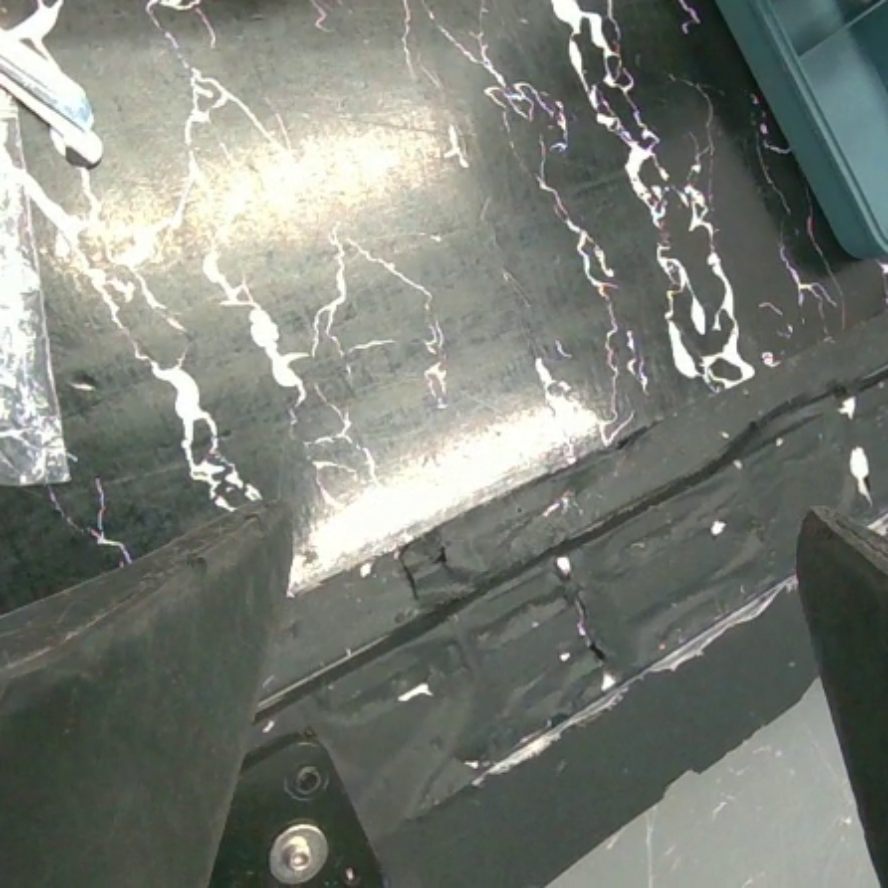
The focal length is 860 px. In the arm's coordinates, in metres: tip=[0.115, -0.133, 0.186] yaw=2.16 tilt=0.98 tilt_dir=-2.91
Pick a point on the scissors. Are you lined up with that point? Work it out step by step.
Scissors: pixel (20, 70)
Where the gripper would land if it went straight down: (316, 473)
Error right in the image ≈ -0.092 m
Error up in the image ≈ 0.127 m
Image right, in the arm's axes = (cos(yaw), sin(yaw)) = (cos(2.16), sin(2.16)) = (-0.556, 0.831)
Image up, in the arm's axes = (-sin(yaw), cos(yaw)) = (-0.831, -0.556)
Move = error right × image right + error up × image up = -0.092 × (-0.556, 0.831) + 0.127 × (-0.831, -0.556) = (-0.054, -0.147) m
New position = tip + move = (0.115, -0.133) + (-0.054, -0.147) = (0.061, -0.280) m
Distance to move = √((-0.054)² + (-0.147)²) = 0.157 m
Lined up (within 0.02 m)? 0.157 ≥ 0.02, so no
